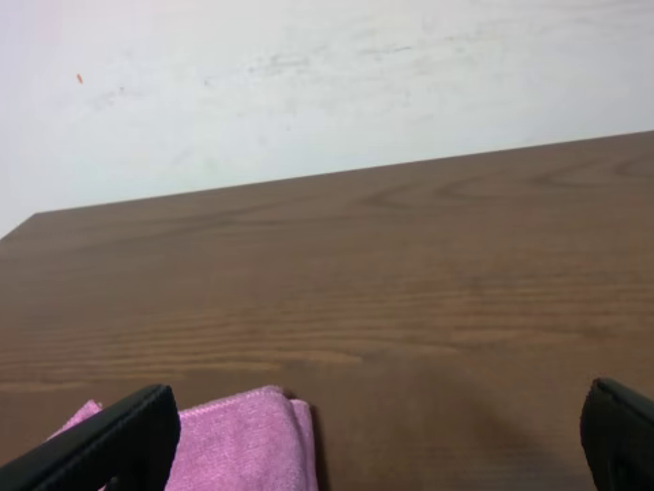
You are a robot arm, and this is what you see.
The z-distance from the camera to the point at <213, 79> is 62cm.
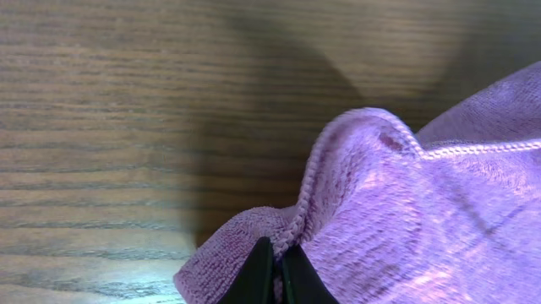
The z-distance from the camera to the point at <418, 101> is 20cm.
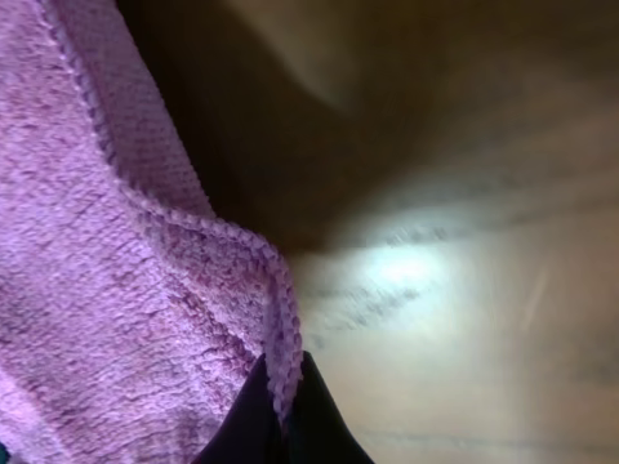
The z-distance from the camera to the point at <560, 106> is 8cm.
